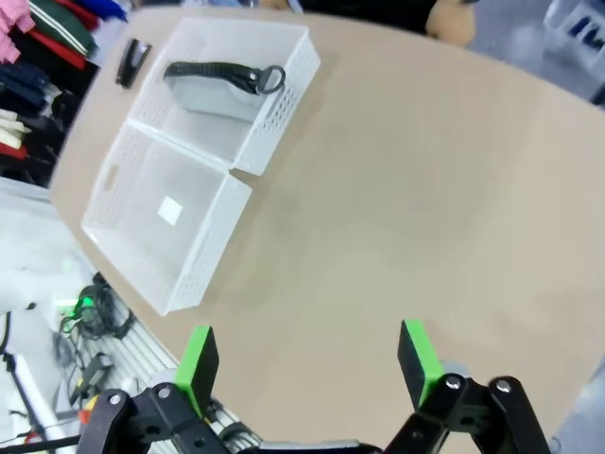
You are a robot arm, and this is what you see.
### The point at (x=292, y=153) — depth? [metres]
About 0.462 metres.

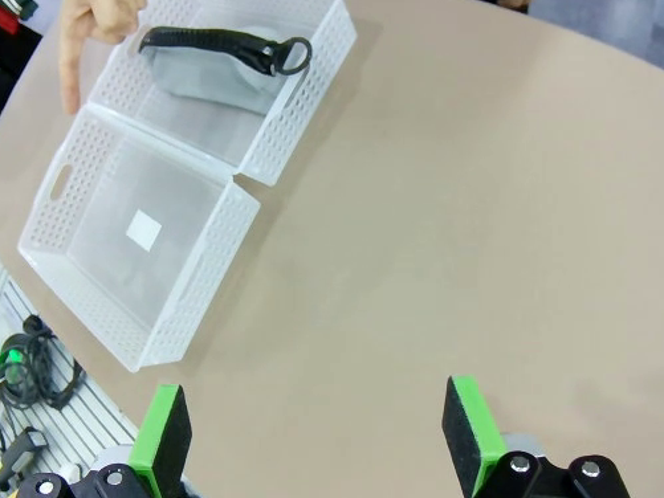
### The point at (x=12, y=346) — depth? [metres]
About 0.789 metres.

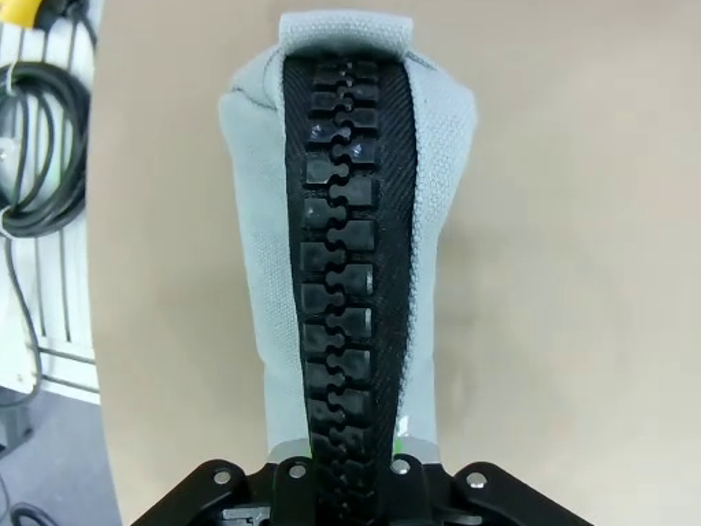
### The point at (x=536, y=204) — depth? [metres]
About 0.203 metres.

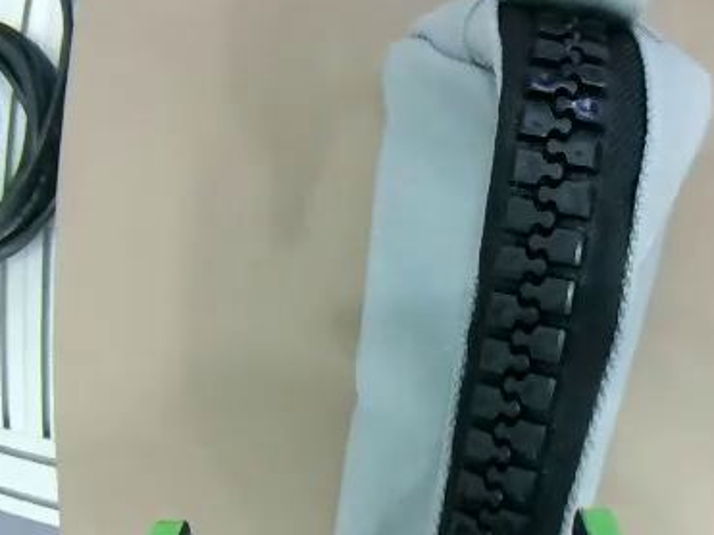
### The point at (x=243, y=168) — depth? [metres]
About 0.207 metres.

